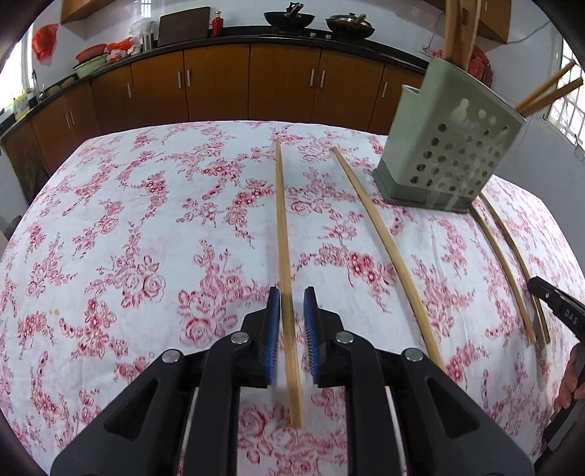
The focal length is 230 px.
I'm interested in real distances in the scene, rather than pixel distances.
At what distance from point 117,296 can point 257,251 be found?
105 millimetres

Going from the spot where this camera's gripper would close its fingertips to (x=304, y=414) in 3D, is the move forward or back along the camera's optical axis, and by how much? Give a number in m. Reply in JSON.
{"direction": "back", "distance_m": 0.041}

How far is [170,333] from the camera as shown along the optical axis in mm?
108

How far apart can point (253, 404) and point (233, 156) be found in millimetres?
218

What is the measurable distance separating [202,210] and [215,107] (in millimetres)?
1280

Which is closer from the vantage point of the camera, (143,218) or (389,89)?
(143,218)

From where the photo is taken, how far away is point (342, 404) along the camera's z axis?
0.307 ft

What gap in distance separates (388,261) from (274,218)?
0.092 m

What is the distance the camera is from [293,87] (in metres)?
1.070

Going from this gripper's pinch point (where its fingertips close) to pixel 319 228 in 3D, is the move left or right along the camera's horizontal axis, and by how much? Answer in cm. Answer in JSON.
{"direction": "right", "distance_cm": 2.1}

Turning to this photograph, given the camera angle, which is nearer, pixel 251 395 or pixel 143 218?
pixel 251 395

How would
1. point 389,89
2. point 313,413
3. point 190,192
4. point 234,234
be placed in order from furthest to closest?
point 389,89 → point 190,192 → point 234,234 → point 313,413

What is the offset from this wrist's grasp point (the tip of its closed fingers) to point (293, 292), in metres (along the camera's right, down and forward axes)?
(0.001, -0.001, 0.004)

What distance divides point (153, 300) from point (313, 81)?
1317 mm

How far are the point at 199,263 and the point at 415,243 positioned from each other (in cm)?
17.0

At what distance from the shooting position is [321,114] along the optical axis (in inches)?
47.46

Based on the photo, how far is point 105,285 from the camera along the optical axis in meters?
0.116

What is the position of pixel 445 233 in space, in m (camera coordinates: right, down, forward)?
(0.152, -0.004, 0.185)

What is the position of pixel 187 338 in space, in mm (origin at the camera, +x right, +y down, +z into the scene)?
(-58, 56, 108)

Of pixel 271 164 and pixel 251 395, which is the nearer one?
pixel 251 395

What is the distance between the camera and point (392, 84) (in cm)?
102.3

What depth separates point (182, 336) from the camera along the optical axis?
10.8 cm

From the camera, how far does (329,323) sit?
0.090 metres

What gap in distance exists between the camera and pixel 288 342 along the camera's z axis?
115mm

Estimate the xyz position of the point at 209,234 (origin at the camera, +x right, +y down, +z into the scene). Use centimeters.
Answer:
(-5.9, -0.2, 15.6)

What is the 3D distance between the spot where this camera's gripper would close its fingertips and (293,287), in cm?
0.8

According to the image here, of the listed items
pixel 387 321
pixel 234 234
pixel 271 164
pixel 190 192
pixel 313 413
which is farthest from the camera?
pixel 271 164
